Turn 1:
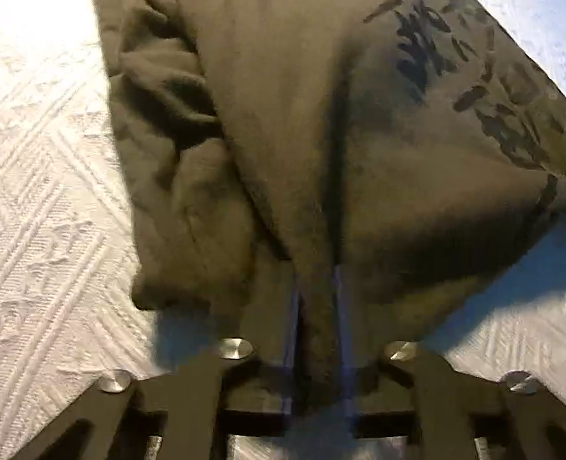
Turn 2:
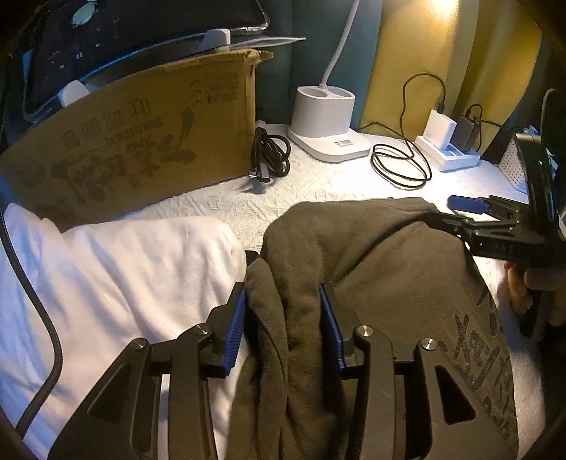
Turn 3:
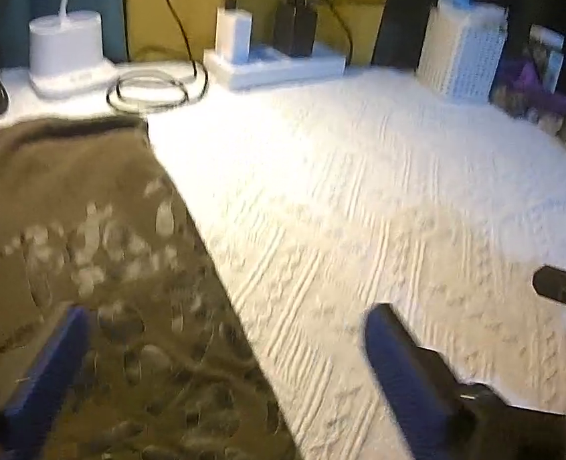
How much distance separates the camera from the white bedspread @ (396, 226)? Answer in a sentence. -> The camera sees the white bedspread @ (396, 226) at a depth of 32.4 cm.
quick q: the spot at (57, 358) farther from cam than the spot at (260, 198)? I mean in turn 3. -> no
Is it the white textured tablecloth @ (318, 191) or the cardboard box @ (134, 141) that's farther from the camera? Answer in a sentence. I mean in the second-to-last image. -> Of the white textured tablecloth @ (318, 191) and the cardboard box @ (134, 141), the camera is farther from the white textured tablecloth.
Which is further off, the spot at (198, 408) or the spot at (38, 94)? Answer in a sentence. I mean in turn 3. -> Between the spot at (198, 408) and the spot at (38, 94), the more distant from the lens is the spot at (38, 94).
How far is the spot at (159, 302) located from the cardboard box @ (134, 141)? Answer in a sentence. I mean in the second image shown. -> The estimated distance from the cardboard box @ (134, 141) to the spot at (159, 302) is 13.0 cm.
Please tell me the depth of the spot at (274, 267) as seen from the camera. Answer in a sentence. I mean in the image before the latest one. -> Looking through the camera, the spot at (274, 267) is about 12.1 cm away.
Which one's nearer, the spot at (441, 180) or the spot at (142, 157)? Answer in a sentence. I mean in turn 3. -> Comparing the spot at (441, 180) with the spot at (142, 157), the nearer to the camera is the spot at (142, 157).
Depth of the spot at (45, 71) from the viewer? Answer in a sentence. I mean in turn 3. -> The spot at (45, 71) sits 39.4 cm from the camera.
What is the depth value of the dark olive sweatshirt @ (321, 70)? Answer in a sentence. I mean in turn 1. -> The distance from the camera to the dark olive sweatshirt @ (321, 70) is 14.5 cm.
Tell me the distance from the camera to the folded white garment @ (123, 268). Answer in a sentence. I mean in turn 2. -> From where the picture was taken, the folded white garment @ (123, 268) is about 10.6 cm away.
